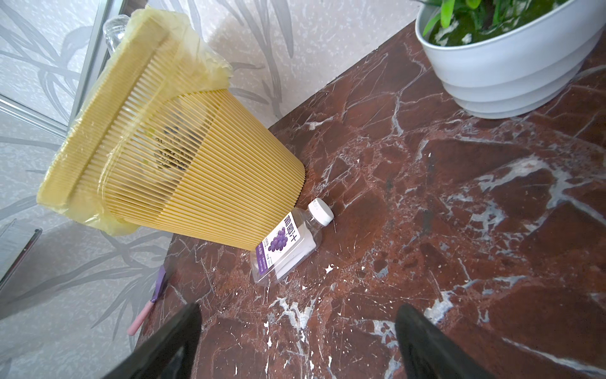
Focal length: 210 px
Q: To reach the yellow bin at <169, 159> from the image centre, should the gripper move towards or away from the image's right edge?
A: Away from.
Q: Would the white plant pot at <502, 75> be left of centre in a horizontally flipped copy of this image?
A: Yes.
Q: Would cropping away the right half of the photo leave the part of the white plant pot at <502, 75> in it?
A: No.
